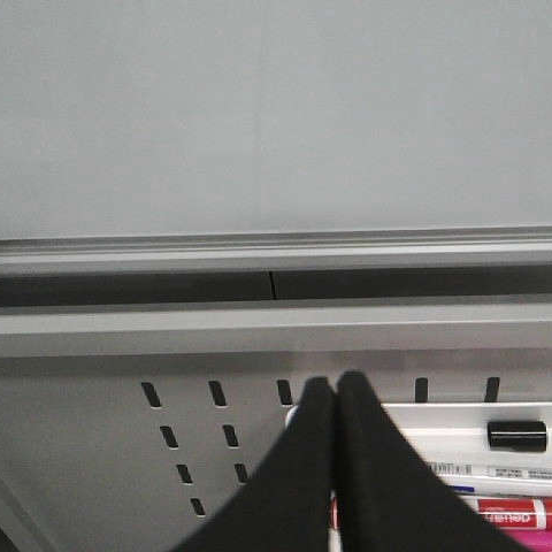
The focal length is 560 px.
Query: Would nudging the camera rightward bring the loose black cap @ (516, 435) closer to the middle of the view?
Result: Yes
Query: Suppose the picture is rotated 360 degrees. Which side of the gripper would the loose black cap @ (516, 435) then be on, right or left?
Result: Right
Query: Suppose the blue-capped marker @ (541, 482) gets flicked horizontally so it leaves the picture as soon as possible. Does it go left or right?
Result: Right
